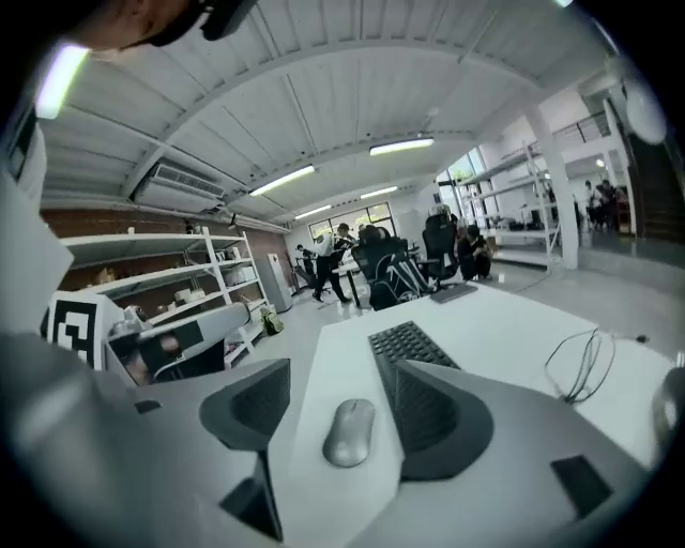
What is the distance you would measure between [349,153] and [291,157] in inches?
42.08

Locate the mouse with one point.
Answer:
(351,431)

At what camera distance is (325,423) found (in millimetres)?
205

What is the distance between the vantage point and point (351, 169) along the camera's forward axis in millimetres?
3482

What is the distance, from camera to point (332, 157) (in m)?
2.614

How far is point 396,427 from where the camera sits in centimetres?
16.8

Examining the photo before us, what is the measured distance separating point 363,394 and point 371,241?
142.6cm

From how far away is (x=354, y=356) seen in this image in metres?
0.359

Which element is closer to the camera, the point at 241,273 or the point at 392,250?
the point at 392,250

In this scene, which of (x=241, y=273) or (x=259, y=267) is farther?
(x=259, y=267)

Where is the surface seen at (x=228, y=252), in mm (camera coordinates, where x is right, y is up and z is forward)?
(-1962, 534, 2559)

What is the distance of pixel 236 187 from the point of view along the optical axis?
106.29 inches

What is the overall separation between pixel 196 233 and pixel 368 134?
3.269 metres

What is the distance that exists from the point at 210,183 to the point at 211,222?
122.1 centimetres

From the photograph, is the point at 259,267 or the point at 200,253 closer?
the point at 200,253

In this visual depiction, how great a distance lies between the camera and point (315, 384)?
0.301 meters

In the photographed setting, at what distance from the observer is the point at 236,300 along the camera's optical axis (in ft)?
10.202

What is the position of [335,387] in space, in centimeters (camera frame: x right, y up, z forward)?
(-0.6, -20.2, 27.9)

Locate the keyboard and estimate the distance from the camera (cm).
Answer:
(413,345), 30.5 cm
